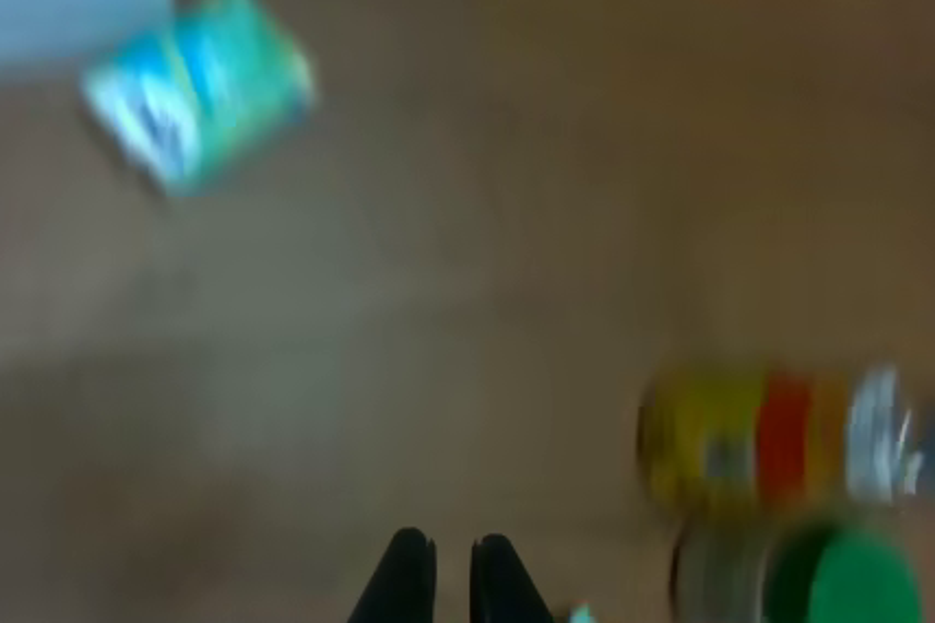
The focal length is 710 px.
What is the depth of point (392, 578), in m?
0.08
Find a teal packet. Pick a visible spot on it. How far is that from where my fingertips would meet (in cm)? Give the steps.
Where the fingertips would meet: pixel (472, 566), depth: about 9.5 cm
Teal packet: pixel (206, 84), depth: about 27.3 cm
Ahead = object depth - fingertip depth = 27.3 - 9.5 = 17.8 cm
Right of the fingertips: about -10.3 cm
Down from the fingertips: about -12.1 cm
Distance = sqrt(ahead^2 + right^2 + down^2) = sqrt(17.8^2 + (-10.3)^2 + (-12.1)^2) = 23.9 cm
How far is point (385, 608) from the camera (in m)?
0.07
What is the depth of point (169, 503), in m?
0.27
